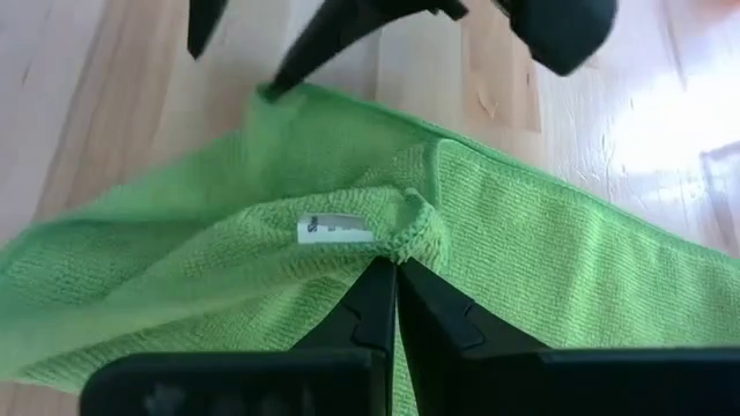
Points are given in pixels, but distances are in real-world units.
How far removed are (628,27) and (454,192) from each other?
0.568ft

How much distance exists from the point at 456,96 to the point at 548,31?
0.235ft

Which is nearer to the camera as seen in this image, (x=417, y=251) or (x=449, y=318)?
(x=449, y=318)

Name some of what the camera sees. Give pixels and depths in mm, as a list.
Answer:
- green towel [508,242]: 164 mm

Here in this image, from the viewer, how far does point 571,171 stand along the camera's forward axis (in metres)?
0.189

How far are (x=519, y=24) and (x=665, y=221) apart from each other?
144mm

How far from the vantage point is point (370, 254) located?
0.113 meters

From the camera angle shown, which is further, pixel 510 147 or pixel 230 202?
pixel 510 147

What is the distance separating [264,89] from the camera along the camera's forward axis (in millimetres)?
165

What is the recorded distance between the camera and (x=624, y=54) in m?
0.220

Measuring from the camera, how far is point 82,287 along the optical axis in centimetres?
13.0

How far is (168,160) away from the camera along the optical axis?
0.153m

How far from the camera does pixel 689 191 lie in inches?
7.86

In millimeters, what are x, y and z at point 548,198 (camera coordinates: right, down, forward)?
(82, -5, 172)

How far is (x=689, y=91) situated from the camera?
222 mm

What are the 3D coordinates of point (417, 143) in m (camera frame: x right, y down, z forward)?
(0.021, -0.029, 0.166)

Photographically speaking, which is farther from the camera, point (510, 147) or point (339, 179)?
point (510, 147)

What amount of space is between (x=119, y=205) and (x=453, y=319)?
132 millimetres
